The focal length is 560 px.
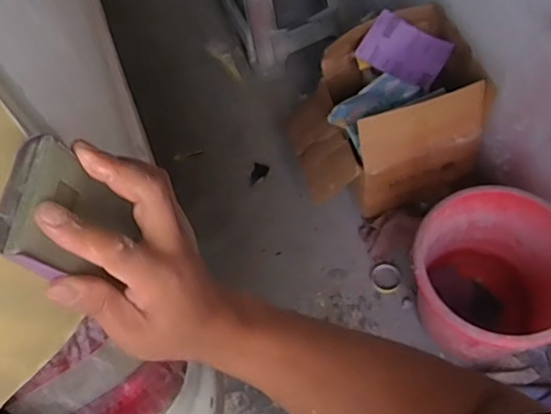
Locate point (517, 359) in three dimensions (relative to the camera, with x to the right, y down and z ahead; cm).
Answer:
(61.3, 38.7, 144.1)

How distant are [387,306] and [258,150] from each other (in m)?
0.64

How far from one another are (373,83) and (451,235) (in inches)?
17.57

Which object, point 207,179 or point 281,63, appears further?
point 281,63

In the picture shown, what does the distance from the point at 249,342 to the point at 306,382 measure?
5.1cm

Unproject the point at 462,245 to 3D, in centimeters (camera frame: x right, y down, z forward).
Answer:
(49.9, 10.3, 151.6)

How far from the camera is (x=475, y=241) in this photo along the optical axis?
1507mm

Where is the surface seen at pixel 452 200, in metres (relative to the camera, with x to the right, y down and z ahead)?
(0.420, -0.016, 1.345)

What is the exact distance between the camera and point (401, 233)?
1588 mm

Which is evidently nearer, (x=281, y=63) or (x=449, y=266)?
(x=449, y=266)

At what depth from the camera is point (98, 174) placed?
323 millimetres

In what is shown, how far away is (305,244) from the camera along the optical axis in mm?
1609

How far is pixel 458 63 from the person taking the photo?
1506 millimetres

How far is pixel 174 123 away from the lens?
5.862 ft

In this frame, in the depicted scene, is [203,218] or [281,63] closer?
[203,218]

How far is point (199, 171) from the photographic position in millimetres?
1748

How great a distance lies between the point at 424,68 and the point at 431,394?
1.30 m

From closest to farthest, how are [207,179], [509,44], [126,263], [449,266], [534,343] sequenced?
[126,263], [534,343], [509,44], [449,266], [207,179]

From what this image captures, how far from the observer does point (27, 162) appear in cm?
30.2

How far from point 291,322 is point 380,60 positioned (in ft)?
4.22

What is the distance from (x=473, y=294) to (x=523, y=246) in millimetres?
178

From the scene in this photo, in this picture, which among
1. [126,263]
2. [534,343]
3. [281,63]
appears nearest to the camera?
[126,263]

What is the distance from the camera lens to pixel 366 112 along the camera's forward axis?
146.1cm
